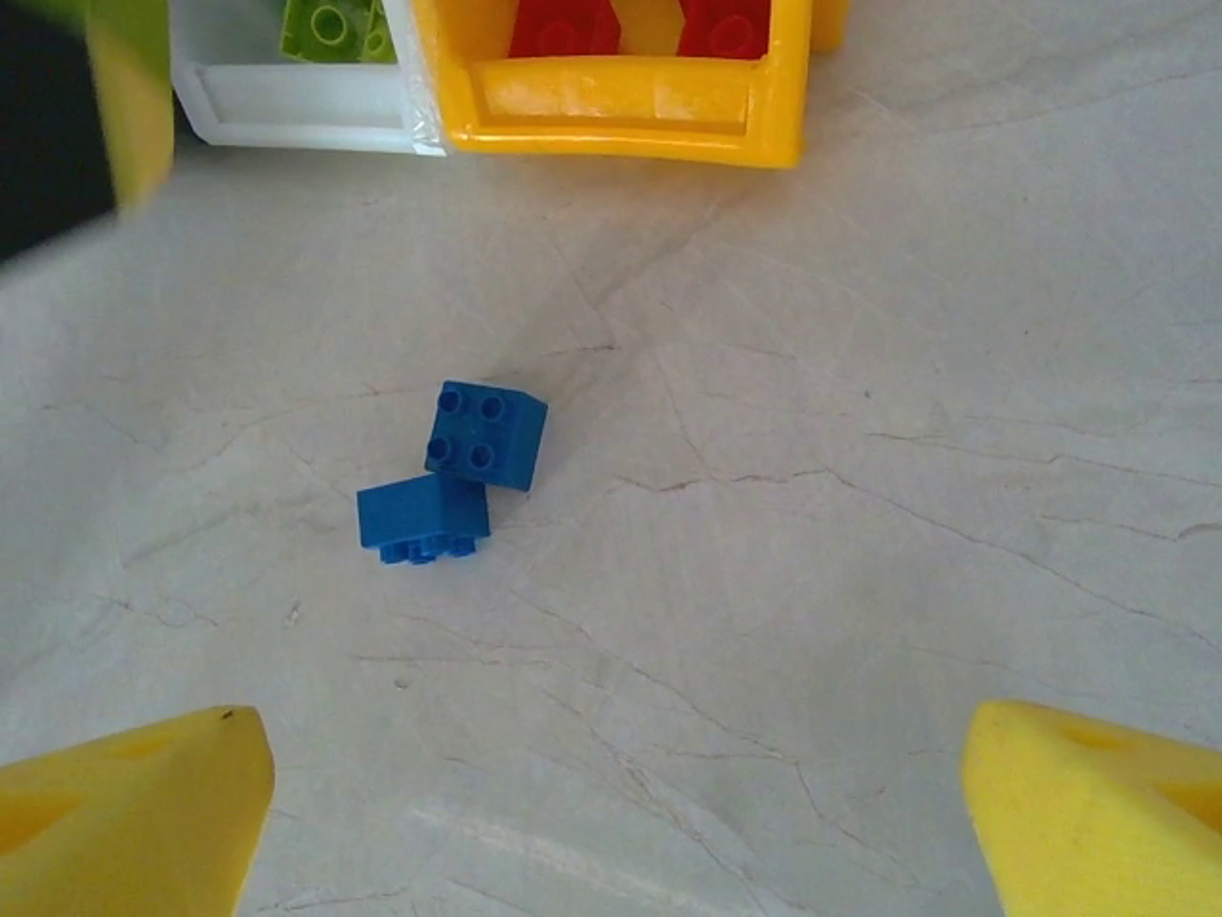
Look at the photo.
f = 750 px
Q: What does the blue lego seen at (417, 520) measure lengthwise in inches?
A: Around 1.7 inches
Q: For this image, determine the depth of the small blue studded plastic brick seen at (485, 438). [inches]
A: Around 9.7 inches
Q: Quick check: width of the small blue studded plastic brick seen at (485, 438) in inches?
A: Around 1.4 inches
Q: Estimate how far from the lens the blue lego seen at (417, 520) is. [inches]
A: Around 9.3 inches
